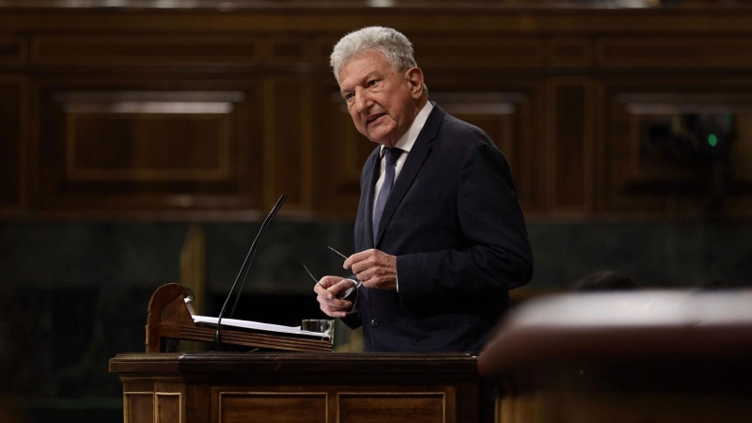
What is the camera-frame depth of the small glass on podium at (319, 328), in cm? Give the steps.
Edges: (301, 329), (334, 329)
Real size across the line of sight: about 7.0 cm
Size in the image = 334 - 301 = 33 px
Focal length: about 5880 px
Distance from the camera = focal length * real size / size in the image = 5880 * 7.0 / 33 = 1247.3 cm
